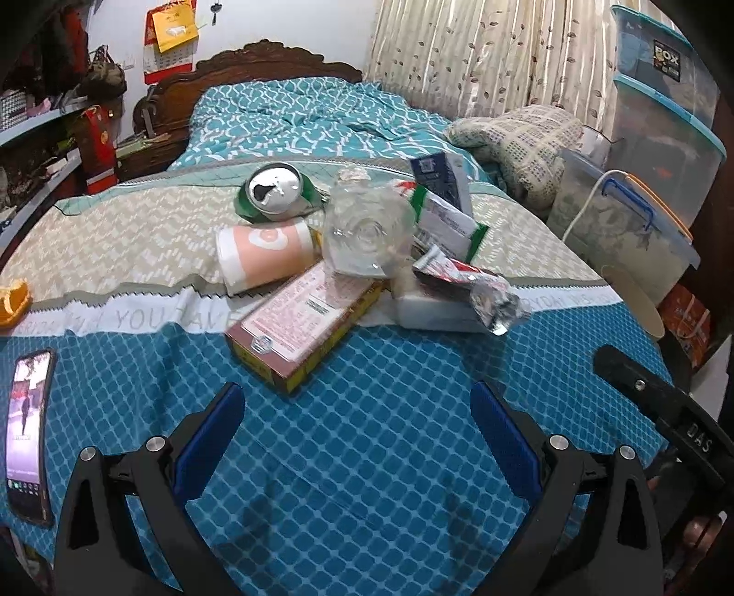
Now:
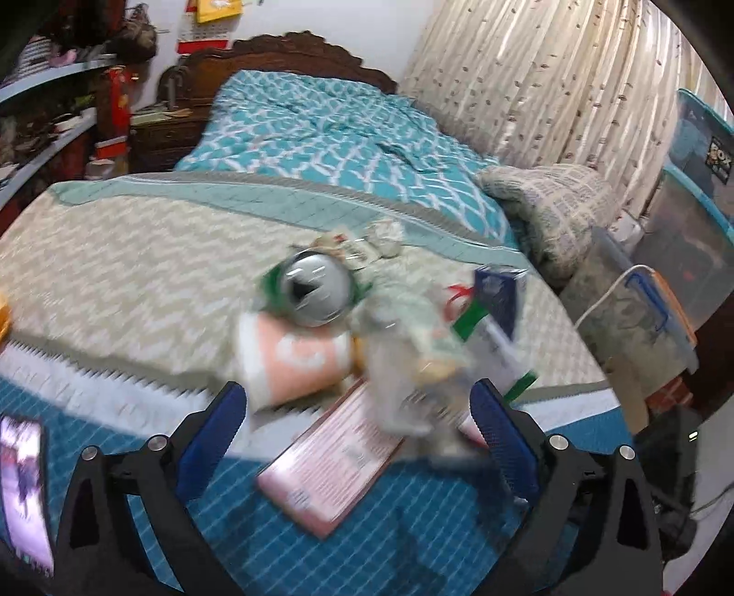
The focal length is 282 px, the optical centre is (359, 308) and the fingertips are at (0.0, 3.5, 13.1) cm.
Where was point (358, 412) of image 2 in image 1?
[319, 276]
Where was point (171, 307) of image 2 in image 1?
[166, 248]
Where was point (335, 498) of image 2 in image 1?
[296, 341]
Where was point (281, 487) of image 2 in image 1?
[244, 336]
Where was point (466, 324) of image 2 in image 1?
[414, 205]
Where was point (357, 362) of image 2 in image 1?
[320, 251]
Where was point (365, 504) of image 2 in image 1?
[335, 362]
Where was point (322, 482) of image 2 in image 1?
[283, 329]
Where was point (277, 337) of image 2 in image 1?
[247, 232]
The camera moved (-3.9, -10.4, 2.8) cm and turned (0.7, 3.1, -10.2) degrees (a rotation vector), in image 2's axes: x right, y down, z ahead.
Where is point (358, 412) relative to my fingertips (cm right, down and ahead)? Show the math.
Match in image 1: (319, 276)
Lens distortion: small
Without the rotation = (319, 276) rotated by (-0.7, -3.1, 10.2) degrees = (310, 271)
Shift in y = 271 - 412 = -141 px
Pixels from centre = 271 - 308 = -37 px
Depth = (focal length * move down - pixels from centre * move ahead) / shift = (282 * (-10.4) - (-37) * 2.8) / (-141) = (-2932.8 - (-103.6)) / (-141) = -2829.2 / (-141) = 20.1 cm
Right of the camera: about -0.1 cm
Down from the camera: about 7.8 cm
Offset = (right, down, depth) - fingertips = (-0.1, 7.8, 20.1) - (0.0, 3.5, 13.1) = (-0.1, 4.3, 7.0) cm
Would closing now pinch that exact spot? no
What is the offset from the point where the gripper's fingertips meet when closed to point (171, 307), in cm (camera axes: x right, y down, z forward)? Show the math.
Match in image 1: (166, 248)
Lens distortion: too large to triangulate
Estimated depth: about 22.4 cm
Right of the camera: about -17.8 cm
Down from the camera: about -0.1 cm
Offset = (right, down, depth) - fingertips = (-17.8, -0.1, 22.4) - (0.0, 3.5, 13.1) = (-17.8, -3.6, 9.3) cm
Would closing now pinch that exact spot? no
